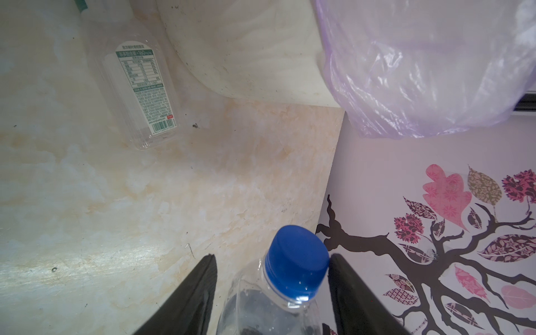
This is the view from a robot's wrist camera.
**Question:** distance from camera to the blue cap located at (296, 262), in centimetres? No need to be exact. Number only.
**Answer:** 8

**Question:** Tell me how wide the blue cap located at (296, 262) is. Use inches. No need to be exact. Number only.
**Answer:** 1

